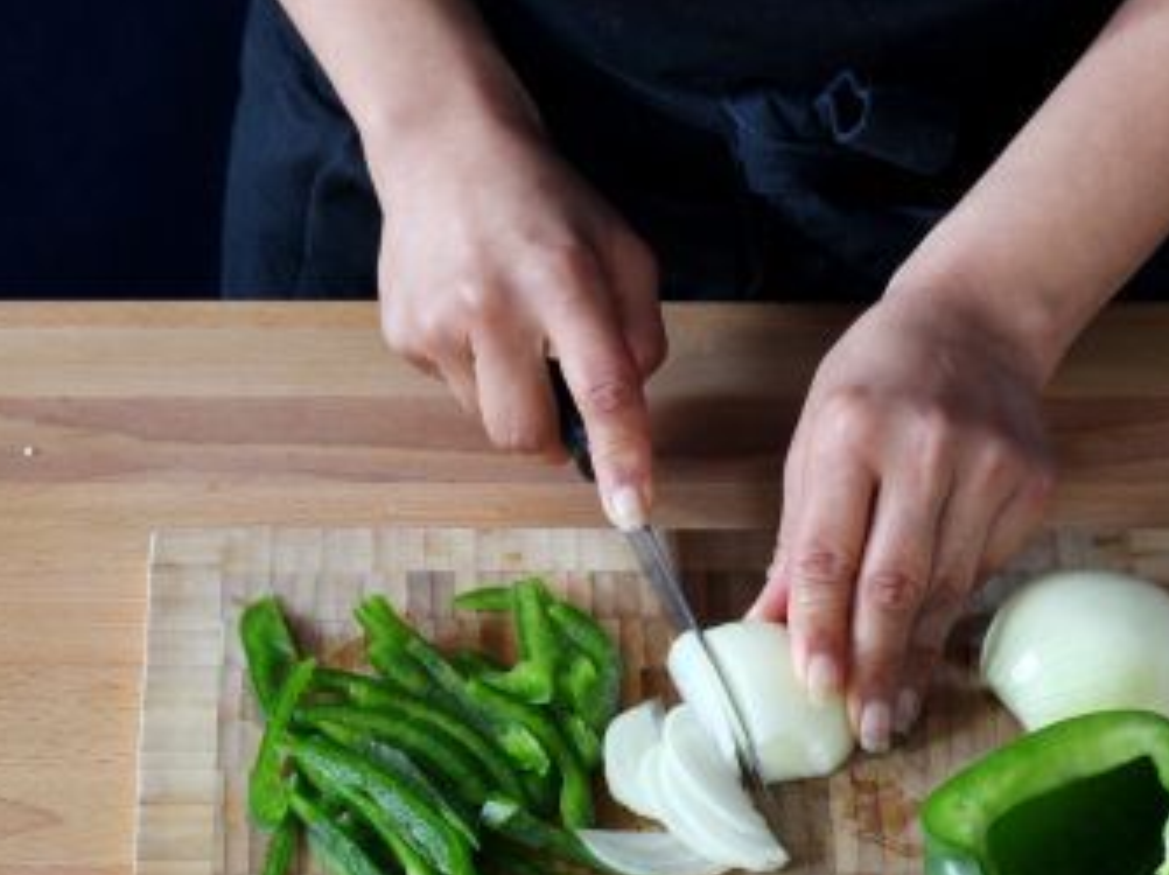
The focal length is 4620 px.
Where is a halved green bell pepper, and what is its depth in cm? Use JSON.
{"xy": [1093, 852], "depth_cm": 136.3}
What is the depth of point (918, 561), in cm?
138.0
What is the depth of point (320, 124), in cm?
161.3
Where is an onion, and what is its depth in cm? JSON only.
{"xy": [1090, 649], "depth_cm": 138.7}
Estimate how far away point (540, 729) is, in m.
1.375
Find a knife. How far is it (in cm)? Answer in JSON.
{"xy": [670, 600], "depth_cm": 142.4}
